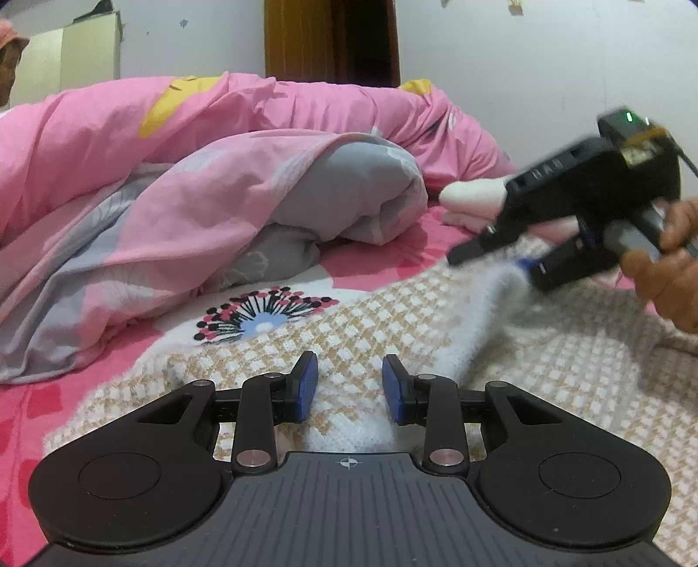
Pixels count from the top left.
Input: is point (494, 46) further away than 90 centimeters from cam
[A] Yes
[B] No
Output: A
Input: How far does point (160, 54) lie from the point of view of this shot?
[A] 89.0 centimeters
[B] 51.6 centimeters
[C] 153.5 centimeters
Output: C
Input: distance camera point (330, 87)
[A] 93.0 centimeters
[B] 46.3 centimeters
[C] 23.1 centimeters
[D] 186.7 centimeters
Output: B
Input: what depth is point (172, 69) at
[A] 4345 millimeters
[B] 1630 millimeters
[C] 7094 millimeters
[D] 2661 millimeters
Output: B
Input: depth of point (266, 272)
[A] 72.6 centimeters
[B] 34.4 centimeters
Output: B
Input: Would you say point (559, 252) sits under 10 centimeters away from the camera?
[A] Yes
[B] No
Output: B
